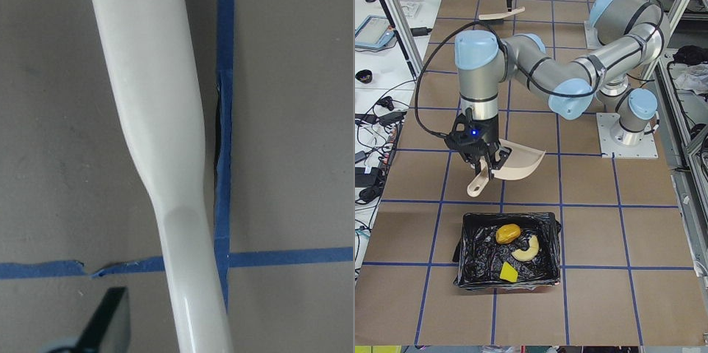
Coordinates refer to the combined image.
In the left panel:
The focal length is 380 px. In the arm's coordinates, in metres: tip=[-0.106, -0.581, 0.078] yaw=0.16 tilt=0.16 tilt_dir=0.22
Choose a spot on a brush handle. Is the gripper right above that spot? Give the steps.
Brush handle: at (156, 122)
Where the gripper would land: (214, 239)
Error right in the picture: about -0.035 m
Error up in the picture: about 0.073 m
Picture right, in the arm's axes = (cos(yaw), sin(yaw)) = (cos(0.16), sin(0.16)) = (0.987, 0.159)
Picture up, in the arm's axes = (-sin(yaw), cos(yaw)) = (-0.159, 0.987)
Move = error right * picture right + error up * picture up = -0.035 * (0.987, 0.159) + 0.073 * (-0.159, 0.987) = (-0.046, 0.066) m
New position = tip + move = (-0.106, -0.581) + (-0.046, 0.066) = (-0.152, -0.515) m
Distance to move = sqrt((-0.046)^2 + 0.066^2) = 0.080 m
Lined up (within 0.02 m)? 0.080 >= 0.02, so no
